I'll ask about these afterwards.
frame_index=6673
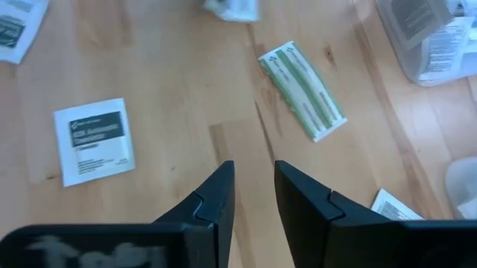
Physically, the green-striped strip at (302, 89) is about 90 mm in length.
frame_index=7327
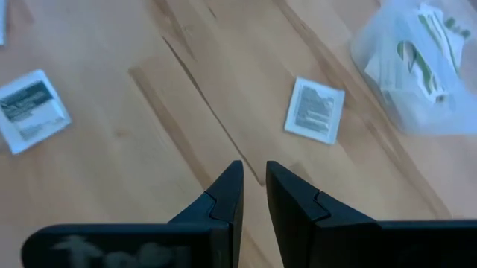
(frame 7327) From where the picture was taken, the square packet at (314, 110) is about 234 mm away.
